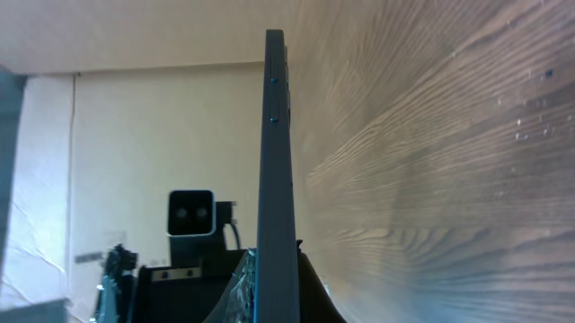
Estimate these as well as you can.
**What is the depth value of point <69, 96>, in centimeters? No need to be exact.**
88 cm

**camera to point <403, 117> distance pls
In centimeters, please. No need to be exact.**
36 cm

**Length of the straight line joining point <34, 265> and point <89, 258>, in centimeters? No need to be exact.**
13 cm

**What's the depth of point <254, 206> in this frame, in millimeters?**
885 mm

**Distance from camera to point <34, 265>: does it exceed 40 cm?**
yes

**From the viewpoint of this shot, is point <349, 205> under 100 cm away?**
yes

